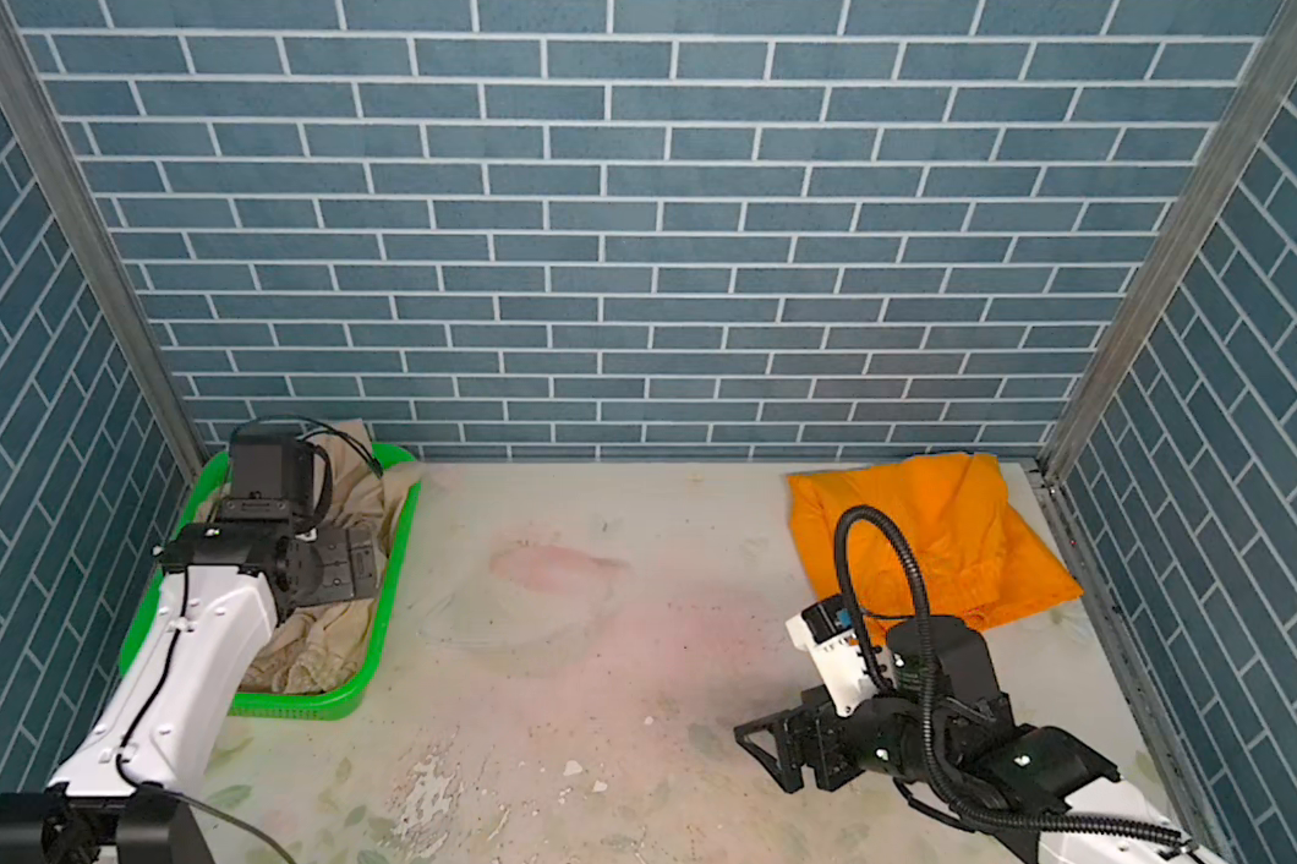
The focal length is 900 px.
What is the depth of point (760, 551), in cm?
115.4
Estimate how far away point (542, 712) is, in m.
0.995
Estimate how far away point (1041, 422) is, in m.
1.244
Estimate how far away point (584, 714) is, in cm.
99.7
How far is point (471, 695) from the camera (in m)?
1.022
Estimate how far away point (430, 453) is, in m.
1.292
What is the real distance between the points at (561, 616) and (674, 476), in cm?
28.3
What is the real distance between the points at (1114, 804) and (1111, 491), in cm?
74.8
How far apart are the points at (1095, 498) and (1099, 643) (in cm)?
23.5
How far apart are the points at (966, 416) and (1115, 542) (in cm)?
24.8
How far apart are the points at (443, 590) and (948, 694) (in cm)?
65.1
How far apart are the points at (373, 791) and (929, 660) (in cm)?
58.9
